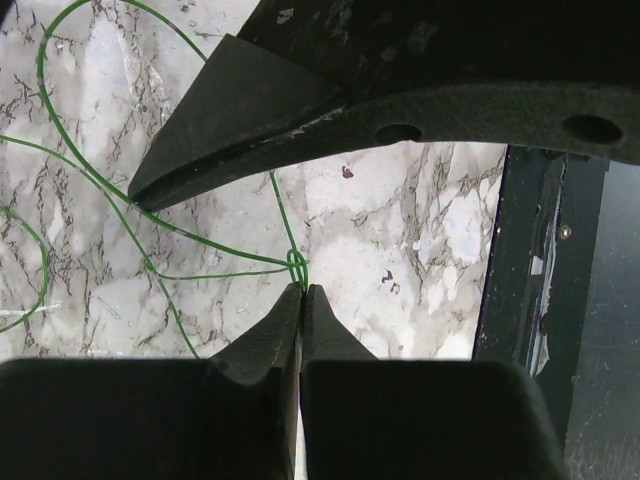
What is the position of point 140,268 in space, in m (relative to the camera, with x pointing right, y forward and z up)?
(-0.103, 0.219, -0.013)

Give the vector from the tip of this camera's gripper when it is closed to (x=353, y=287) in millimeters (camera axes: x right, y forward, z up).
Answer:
(28, 123, -11)

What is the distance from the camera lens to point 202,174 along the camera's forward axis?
96 mm

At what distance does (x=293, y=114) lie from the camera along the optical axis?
77mm

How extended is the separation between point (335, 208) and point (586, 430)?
1.100ft

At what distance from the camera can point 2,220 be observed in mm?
194

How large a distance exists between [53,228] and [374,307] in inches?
7.89

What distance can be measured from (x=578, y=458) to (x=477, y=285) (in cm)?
21.3

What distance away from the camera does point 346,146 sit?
0.272 ft

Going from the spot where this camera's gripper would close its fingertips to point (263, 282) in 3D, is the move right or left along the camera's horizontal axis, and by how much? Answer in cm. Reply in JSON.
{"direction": "left", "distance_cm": 3.1}

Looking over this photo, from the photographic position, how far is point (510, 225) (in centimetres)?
33.1

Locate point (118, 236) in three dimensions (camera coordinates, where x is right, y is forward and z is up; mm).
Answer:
(-113, 215, 5)

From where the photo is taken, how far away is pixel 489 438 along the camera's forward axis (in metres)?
0.030

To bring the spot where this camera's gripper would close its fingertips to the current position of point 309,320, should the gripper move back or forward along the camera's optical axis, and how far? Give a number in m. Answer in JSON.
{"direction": "back", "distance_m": 0.044}

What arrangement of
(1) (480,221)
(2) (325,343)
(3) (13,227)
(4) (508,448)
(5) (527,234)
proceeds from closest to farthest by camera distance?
1. (4) (508,448)
2. (2) (325,343)
3. (3) (13,227)
4. (1) (480,221)
5. (5) (527,234)

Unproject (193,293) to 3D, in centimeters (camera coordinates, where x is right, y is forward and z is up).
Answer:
(-7.7, 23.1, -2.9)

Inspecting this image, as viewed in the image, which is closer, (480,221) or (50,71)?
(50,71)

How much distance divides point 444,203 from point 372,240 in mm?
70

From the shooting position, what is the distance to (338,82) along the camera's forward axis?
7.2cm

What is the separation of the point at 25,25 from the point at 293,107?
8.08 inches

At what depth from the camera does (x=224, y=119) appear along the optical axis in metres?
0.092

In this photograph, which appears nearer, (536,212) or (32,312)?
(32,312)

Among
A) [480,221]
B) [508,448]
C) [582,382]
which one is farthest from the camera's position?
[582,382]

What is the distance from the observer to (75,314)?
20.7 centimetres

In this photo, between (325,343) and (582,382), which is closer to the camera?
(325,343)

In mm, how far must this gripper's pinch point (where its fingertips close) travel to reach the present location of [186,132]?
73

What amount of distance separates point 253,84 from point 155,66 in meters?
0.166
